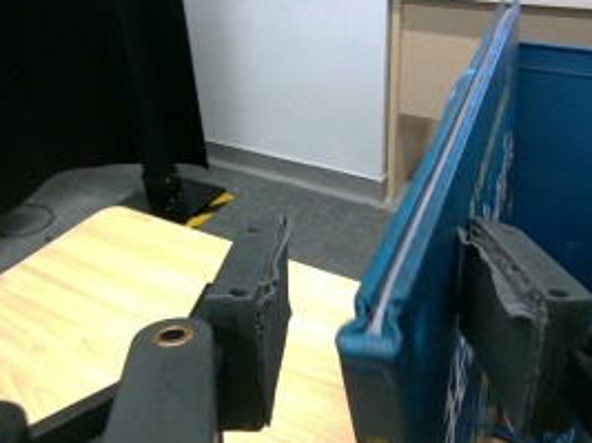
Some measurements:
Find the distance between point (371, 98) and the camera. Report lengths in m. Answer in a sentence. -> The distance from the camera to point (371, 98) is 1.51m.
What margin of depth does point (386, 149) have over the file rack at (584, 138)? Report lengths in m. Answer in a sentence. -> Subtracting the depth of the file rack at (584, 138) from that of point (386, 149) gives 1.35m.
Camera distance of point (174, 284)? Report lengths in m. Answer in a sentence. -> The estimated depth of point (174, 284) from the camera is 0.51m.
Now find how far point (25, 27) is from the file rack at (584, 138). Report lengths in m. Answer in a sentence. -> The vector from the file rack at (584, 138) to point (25, 27) has a length of 1.59m.
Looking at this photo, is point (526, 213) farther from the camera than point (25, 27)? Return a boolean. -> False
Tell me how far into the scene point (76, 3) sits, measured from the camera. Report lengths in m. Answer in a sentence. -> Seen from the camera, point (76, 3) lies at a depth of 1.46m.
